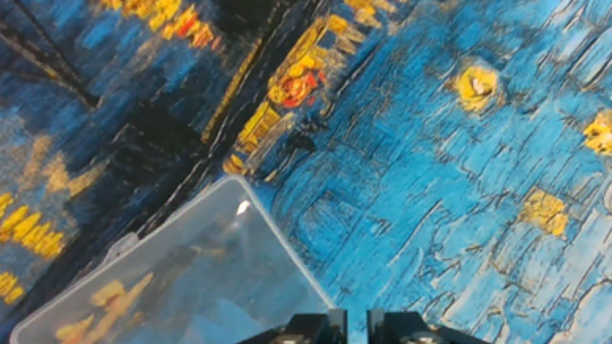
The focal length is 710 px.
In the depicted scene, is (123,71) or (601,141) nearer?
(601,141)

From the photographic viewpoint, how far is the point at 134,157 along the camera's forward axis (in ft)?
1.226

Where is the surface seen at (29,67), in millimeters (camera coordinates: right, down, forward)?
(-144, -55, 387)

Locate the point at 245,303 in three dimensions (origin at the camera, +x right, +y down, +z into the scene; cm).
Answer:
(-2.9, 6.4, 35.6)

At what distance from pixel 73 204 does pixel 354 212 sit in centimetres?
14.1

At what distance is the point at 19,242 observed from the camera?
370 millimetres

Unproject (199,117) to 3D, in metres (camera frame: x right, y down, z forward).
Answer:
(-0.055, -0.028, 0.375)

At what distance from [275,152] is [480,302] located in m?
0.127

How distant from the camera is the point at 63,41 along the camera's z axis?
1.272 feet

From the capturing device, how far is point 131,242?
0.366m

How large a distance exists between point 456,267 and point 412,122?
7.7 cm

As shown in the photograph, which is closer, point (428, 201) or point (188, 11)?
point (428, 201)

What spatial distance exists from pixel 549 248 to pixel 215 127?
18.0 centimetres

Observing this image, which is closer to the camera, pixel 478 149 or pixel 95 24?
pixel 478 149

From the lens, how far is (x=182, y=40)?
38.4cm

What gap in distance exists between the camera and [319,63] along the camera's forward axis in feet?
1.234

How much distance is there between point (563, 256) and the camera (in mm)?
347

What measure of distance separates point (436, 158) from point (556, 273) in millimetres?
81

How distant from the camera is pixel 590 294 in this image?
1.131ft

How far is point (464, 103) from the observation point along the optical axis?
1.200ft

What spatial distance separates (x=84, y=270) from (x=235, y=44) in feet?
0.446
